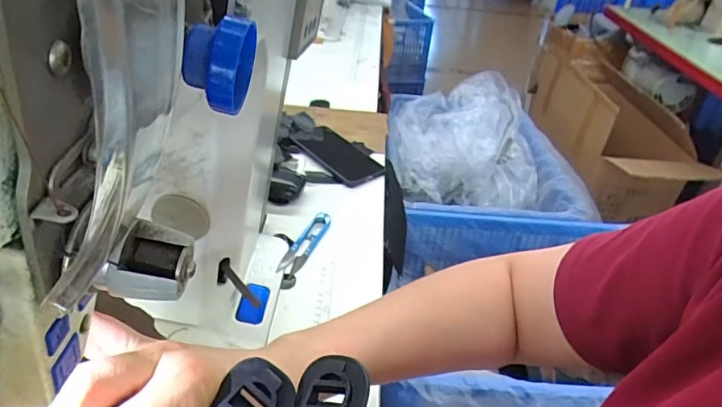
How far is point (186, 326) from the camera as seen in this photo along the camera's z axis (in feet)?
1.557

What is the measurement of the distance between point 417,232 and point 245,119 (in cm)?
73.2

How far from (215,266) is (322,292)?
0.143m

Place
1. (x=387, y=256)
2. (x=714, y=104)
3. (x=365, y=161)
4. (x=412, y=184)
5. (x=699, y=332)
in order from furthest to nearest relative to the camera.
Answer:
(x=714, y=104) > (x=412, y=184) > (x=365, y=161) > (x=387, y=256) > (x=699, y=332)

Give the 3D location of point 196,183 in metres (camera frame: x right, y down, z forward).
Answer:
(-0.128, -0.015, 0.379)

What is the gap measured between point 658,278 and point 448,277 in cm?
14.7

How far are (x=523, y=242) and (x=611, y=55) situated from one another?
1.890 meters

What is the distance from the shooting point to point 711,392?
0.746 ft

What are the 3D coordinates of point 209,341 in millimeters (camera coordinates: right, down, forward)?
(-147, 134, 473)

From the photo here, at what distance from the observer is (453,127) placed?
1342 millimetres

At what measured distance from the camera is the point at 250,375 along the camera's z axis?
0.227 m

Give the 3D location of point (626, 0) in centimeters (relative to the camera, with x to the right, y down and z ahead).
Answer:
(123.4, -94.3, 225.5)

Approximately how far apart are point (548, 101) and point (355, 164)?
5.868 ft

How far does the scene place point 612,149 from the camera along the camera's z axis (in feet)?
5.222

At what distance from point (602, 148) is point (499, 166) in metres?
0.492

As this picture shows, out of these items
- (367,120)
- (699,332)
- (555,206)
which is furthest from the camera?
(555,206)

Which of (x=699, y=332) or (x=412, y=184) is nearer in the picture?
(x=699, y=332)

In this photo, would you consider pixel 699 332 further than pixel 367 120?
No

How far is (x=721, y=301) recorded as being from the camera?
9.24 inches

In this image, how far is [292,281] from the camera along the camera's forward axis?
55.7cm

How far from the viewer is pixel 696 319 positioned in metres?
0.245

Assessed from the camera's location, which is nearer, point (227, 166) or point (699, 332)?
point (699, 332)

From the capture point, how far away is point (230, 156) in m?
0.377
